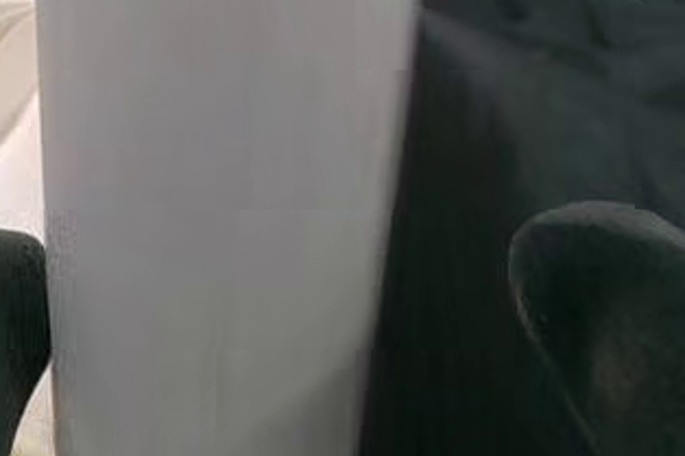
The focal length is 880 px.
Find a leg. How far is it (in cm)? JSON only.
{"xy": [217, 153], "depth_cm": 6.7}
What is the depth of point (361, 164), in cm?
7.1
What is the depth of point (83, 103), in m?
0.070
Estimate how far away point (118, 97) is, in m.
0.067
